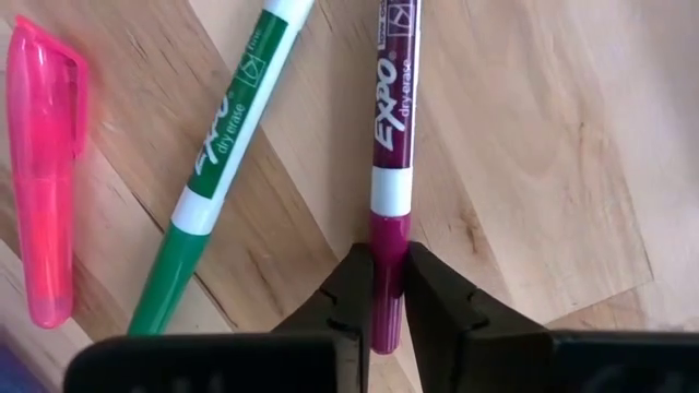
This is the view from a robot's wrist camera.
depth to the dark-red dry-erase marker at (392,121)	2.8 in
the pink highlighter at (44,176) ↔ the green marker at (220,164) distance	1.6 in
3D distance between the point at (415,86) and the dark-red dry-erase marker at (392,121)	0.3 in
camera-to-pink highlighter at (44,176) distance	3.0 in
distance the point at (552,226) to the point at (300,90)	2.7 in
